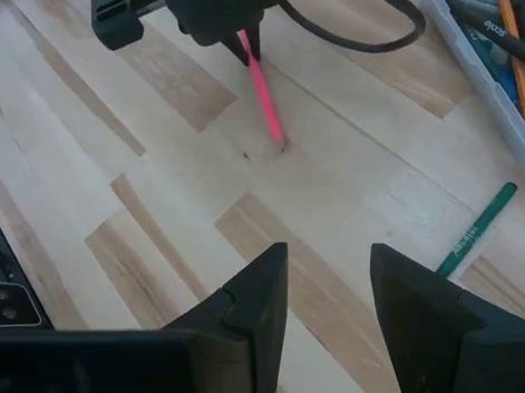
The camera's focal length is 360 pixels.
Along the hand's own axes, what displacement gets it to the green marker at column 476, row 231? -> Right: 10.8 centimeters, then down: 5.0 centimeters, then forward: 11.9 centimeters.
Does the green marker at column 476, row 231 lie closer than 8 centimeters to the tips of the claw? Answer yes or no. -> No.
